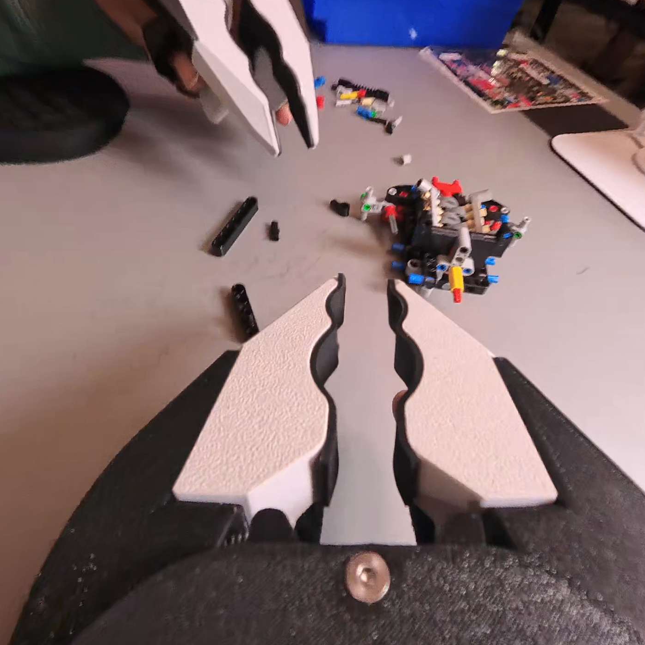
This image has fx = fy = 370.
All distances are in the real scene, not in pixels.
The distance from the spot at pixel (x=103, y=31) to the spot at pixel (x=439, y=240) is 28.9 cm.
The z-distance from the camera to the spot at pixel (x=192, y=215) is 26.2 cm.
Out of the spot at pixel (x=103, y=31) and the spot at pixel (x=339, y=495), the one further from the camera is the spot at pixel (x=103, y=31).
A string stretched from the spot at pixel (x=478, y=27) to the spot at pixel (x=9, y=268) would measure 59.0 cm.
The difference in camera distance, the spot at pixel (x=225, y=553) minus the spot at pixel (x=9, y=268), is -17.2 cm.
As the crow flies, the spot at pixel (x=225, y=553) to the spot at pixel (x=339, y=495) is 11.6 cm.
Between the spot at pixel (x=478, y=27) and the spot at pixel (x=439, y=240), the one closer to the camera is the spot at pixel (x=439, y=240).
